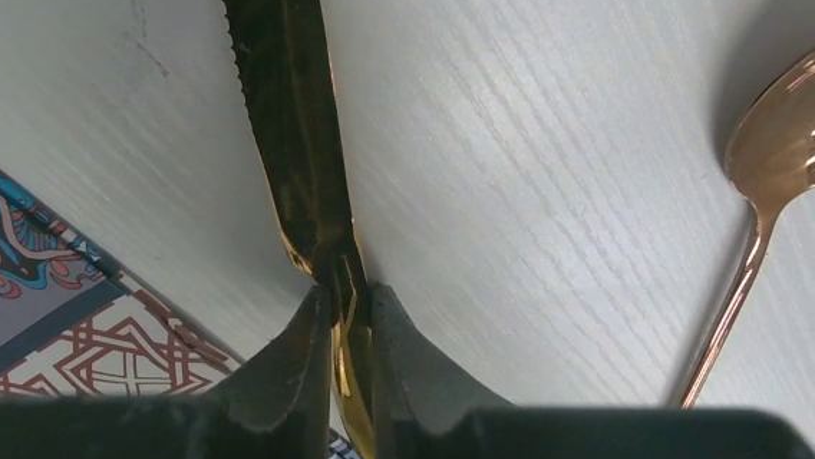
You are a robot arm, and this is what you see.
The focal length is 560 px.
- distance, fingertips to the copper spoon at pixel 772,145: 10.1 cm
